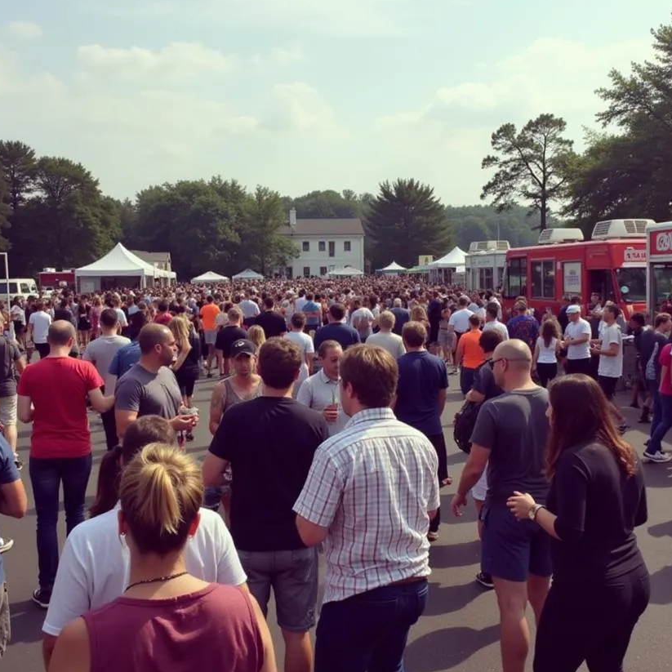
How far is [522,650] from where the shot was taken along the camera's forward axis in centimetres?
375

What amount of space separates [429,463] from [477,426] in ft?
2.93

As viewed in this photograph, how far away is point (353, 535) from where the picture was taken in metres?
2.95

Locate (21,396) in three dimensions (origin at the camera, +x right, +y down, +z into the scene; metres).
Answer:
(-2.23, 0.43, 5.22)

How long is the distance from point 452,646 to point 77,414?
9.71 ft

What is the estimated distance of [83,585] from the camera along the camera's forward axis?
2.30 metres

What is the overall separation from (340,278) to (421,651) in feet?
210

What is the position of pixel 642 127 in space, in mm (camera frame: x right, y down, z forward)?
(17723, -12065, 43240)

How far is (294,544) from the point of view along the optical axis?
352cm

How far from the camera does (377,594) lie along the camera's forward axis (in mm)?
2897

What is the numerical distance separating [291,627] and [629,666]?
2.14 m

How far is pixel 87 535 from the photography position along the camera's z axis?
7.79ft

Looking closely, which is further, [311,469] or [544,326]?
[544,326]

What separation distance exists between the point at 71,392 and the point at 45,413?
23 cm

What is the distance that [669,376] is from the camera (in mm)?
8725

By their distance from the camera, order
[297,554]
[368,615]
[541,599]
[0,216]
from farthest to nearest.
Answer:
[0,216], [541,599], [297,554], [368,615]

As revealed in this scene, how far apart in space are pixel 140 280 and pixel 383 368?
33890 mm

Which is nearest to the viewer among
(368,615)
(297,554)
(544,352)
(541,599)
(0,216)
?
(368,615)

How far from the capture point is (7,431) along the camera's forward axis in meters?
6.89

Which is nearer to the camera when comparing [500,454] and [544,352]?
[500,454]

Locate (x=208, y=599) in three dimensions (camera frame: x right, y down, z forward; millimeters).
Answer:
(-307, 634, 1792)

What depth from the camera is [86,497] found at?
8.07 metres

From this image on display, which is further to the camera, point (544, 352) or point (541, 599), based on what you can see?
point (544, 352)
